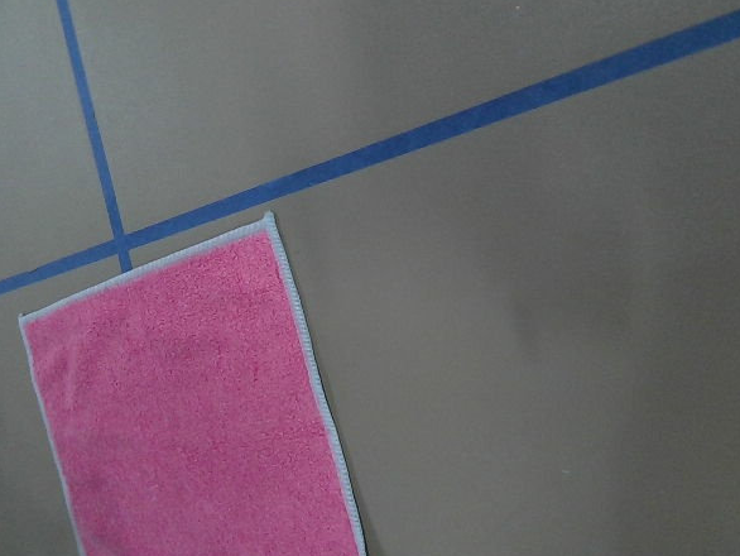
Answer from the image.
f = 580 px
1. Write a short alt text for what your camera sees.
A pink cloth with a pale edge lies on a grey-brown surface marked with crossing strips of blue tape.
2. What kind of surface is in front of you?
A plain grey-brown flat surface
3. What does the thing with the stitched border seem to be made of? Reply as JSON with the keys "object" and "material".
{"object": "cloth", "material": "soft, fuzzy fabric, possibly microfiber"}
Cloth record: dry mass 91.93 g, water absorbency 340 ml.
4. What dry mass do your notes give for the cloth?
The cloth's dry mass is given as 91.93 g.
5. For this image, determine the depth of pixel column 664, row 531.
About 24.9 cm
6. need distance pixel column 191, row 332 to the towel at column 197, row 408
About 4.7 cm
